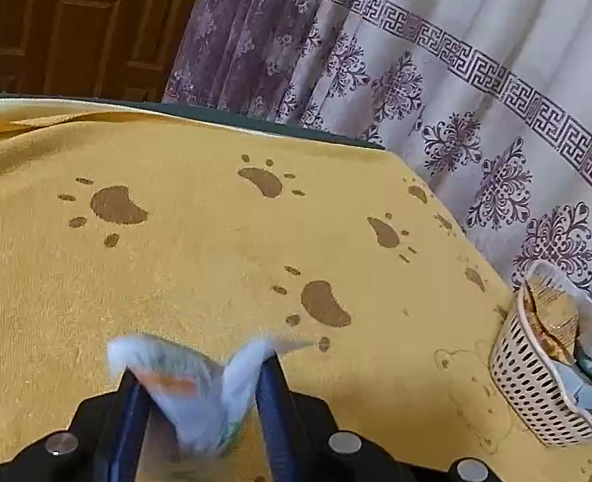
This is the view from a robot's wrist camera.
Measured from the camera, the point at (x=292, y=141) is 48 cm away.
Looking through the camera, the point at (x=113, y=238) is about 26 cm away.
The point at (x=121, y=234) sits 27 cm from the camera.
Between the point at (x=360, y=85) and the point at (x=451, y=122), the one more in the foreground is the point at (x=451, y=122).
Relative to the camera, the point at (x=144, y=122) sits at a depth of 38 cm.
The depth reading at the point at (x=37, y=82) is 103 cm.
